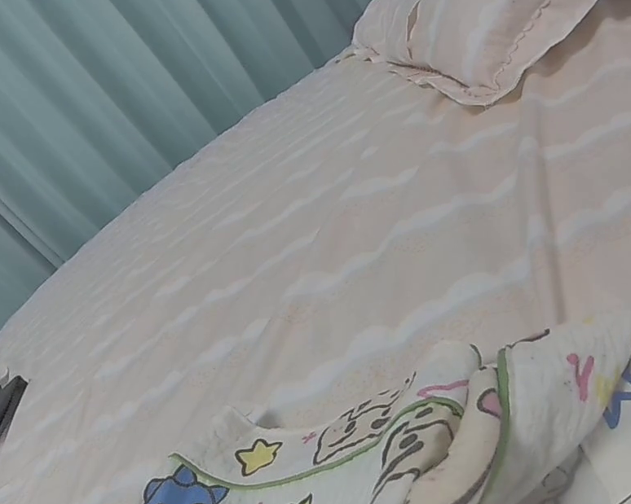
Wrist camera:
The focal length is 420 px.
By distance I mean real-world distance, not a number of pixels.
- the point at (401, 300) to the point at (227, 78) straight line: 55.1 inches.
- the point at (248, 65) z-depth: 55.7 inches.
- estimated 3D distance, the point at (248, 65) to the point at (371, 306): 54.5 inches.
- the point at (558, 311) observed depth: 6.0 inches.
- the point at (195, 43) depth: 53.5 inches.
- viewer distance to the point at (70, 292): 34.5 inches.
- camera range to the point at (401, 300): 8.5 inches.
